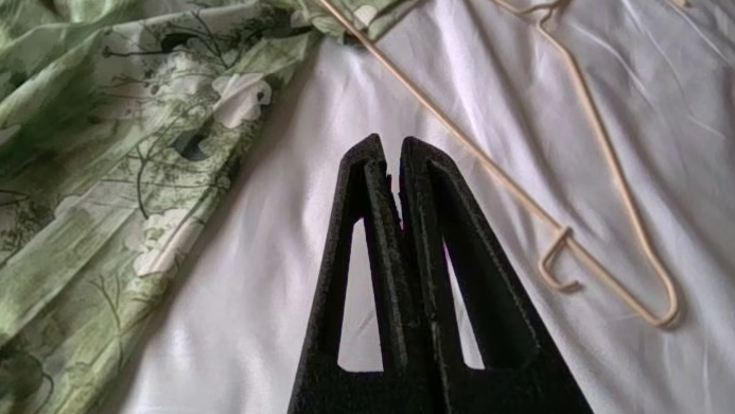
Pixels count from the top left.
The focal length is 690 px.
what is distance between pixel (x=244, y=346) and pixel (x=95, y=175)
Measure in centimeters. -> 14.3 cm
Pixel (x=68, y=124) is how far from the camera, in centimeters? -> 41.7 cm
what depth is pixel (x=710, y=330) at
Measure in centimeters. -> 35.2 cm
For this image, determine the depth of pixel (x=11, y=397). Measure in centimeters. -> 32.3 cm
depth from camera for pixel (x=36, y=185)
Measure in centimeters. -> 38.9 cm
